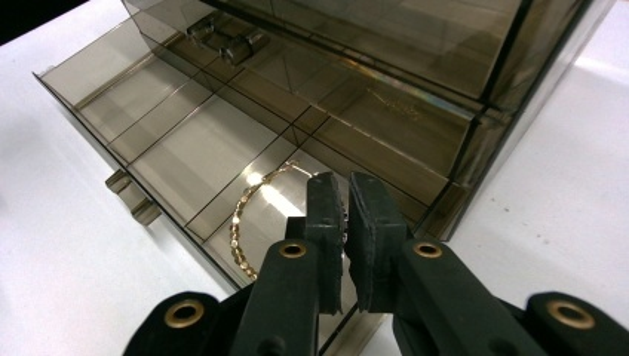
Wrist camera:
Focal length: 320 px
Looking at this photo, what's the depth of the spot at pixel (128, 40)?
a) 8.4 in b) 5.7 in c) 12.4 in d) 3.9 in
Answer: a
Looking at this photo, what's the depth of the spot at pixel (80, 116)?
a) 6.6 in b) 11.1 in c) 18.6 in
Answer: a
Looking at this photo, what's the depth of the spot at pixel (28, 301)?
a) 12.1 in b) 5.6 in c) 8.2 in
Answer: b
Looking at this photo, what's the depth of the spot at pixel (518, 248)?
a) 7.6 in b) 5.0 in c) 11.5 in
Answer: b
